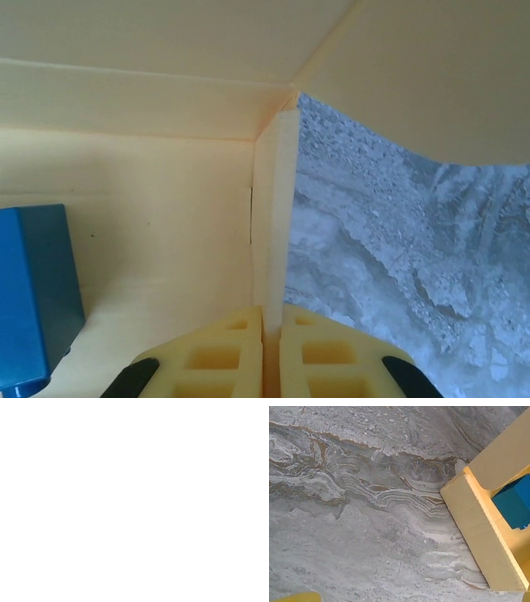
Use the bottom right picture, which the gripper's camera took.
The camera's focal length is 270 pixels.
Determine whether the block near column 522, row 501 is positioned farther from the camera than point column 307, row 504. yes
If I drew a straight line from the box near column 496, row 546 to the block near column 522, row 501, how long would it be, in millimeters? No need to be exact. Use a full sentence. As the crow flies, the box near column 496, row 546 to the block near column 522, row 501 is 56 mm.
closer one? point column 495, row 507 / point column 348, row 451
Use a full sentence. The nearer to the camera, of point column 495, row 507 and point column 348, row 451, is point column 348, row 451.
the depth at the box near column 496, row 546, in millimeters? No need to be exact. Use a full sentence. In camera coordinates, the box near column 496, row 546 has a depth of 209 mm.
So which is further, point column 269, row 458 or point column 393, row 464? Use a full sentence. Between point column 269, row 458 and point column 393, row 464, the more distant from the lens is point column 393, row 464.
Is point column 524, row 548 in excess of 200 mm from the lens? yes
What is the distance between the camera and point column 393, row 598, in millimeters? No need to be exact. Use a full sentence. The estimated depth of point column 393, row 598 from the camera is 198 mm.
